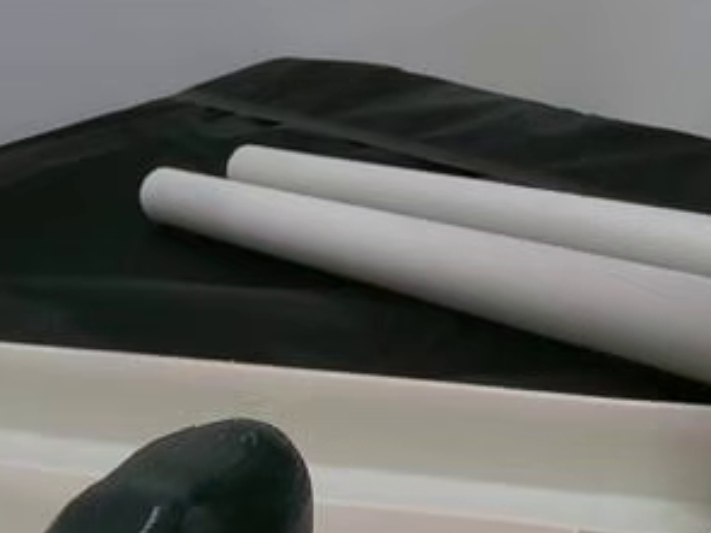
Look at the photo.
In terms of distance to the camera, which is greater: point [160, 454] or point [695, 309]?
Point [695, 309]
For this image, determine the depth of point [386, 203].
43.6 centimetres
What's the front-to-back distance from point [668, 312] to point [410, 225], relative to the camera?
8.6 centimetres
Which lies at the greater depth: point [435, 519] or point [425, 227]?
Point [425, 227]
